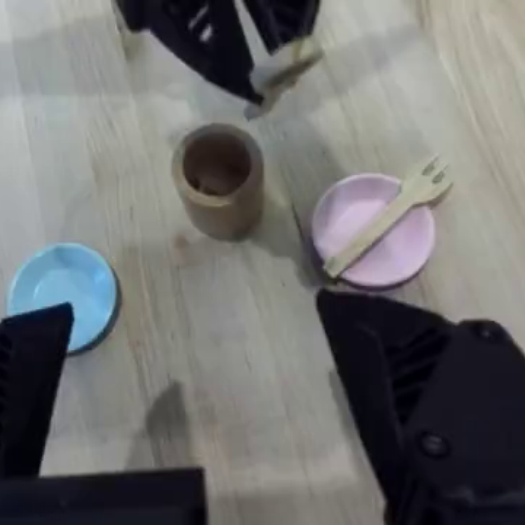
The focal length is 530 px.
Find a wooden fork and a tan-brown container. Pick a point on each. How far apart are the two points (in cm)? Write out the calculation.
Wooden fork: pixel (426, 184), depth ≈ 35.3 cm
Tan-brown container: pixel (219, 158), depth ≈ 36.2 cm
Gap in the image plane ≈ 13.8 cm
Depth gap = 36.2 − 35.3 = 0.9 cm
Distance = √(gap in the image plane² + depth gap²) = √(13.8² + 0.9²) = 13.8 cm
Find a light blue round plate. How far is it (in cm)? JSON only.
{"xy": [66, 276], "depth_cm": 38.6}
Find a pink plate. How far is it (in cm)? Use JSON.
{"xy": [358, 197], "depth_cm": 37.0}
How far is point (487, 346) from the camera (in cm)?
12.7
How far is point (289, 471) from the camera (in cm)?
33.2
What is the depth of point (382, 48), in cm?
40.8
